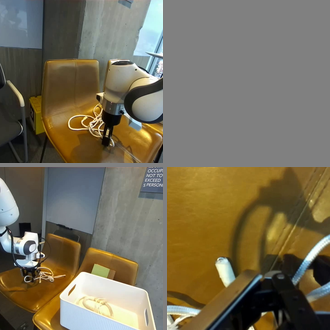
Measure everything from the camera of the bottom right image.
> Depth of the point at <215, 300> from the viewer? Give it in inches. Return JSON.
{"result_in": 4.2}
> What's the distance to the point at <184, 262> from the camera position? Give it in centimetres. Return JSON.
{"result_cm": 17.6}
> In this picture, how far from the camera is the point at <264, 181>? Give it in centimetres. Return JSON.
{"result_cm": 14.8}
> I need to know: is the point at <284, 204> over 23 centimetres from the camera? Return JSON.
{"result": false}
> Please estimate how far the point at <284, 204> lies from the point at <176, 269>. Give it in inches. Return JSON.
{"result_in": 4.2}
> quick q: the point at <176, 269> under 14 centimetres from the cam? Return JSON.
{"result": false}
